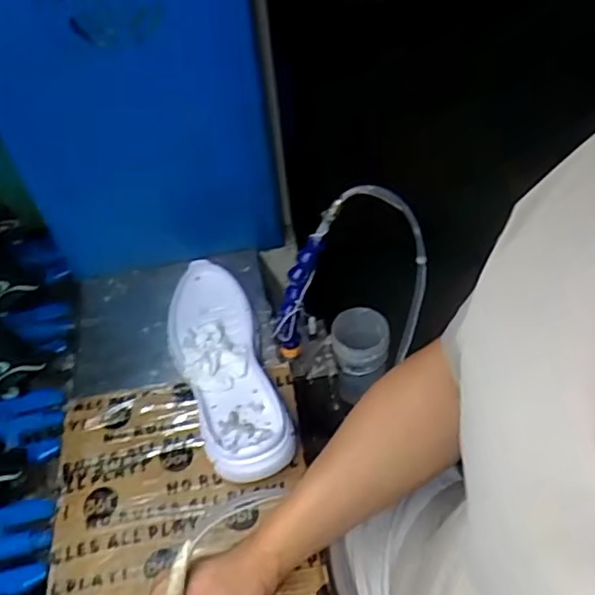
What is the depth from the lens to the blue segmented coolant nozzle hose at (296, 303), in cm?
66.9
